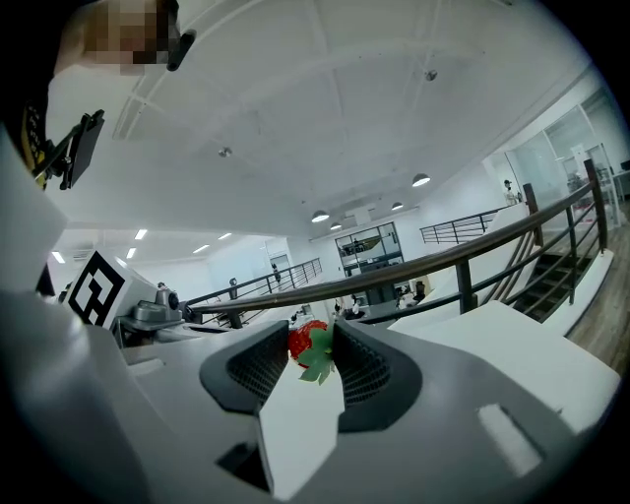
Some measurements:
Where in the image can you see the strawberry? Answer: column 303, row 344
Estimate, in the real 3D scene, the distance from the spot at pixel column 378, row 119 to the spot at pixel column 348, row 123. Use metres. Answer: Roughly 0.73 m
As seen in the photo, which lies farther from the camera: the spot at pixel column 397, row 153 or the spot at pixel column 215, row 176? Answer: The spot at pixel column 397, row 153
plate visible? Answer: No
